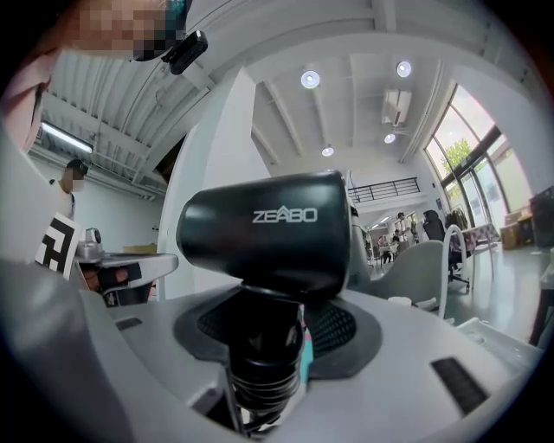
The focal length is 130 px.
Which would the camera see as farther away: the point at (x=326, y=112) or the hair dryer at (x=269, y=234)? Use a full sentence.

Of the point at (x=326, y=112) and the hair dryer at (x=269, y=234), the one farther from the camera is the point at (x=326, y=112).

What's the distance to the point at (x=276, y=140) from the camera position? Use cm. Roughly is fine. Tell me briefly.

The point at (x=276, y=140) lies at roughly 537cm from the camera.

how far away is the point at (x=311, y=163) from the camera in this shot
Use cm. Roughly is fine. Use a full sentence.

Along the camera's viewing axis, the point at (x=311, y=163) is 586cm out.

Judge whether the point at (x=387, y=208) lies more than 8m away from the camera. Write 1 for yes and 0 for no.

0

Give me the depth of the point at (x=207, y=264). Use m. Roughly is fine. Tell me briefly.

The depth of the point at (x=207, y=264) is 0.10m.

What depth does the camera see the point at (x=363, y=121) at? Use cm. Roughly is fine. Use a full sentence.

Along the camera's viewing axis, the point at (x=363, y=121) is 378cm out.

